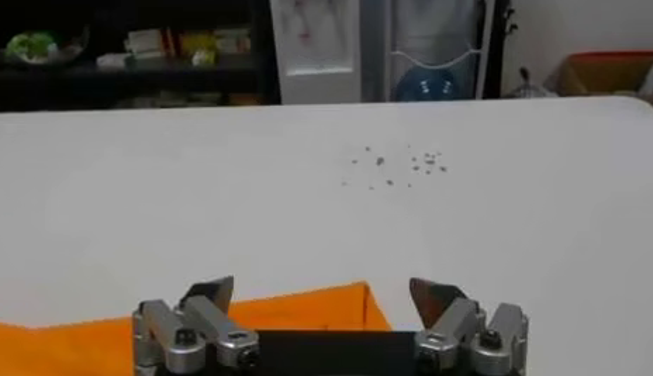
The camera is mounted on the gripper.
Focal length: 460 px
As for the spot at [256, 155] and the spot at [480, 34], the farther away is the spot at [480, 34].
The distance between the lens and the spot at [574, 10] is 182.7 centimetres.
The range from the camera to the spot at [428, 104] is 63.6 centimetres.
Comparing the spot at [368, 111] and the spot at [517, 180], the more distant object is the spot at [368, 111].
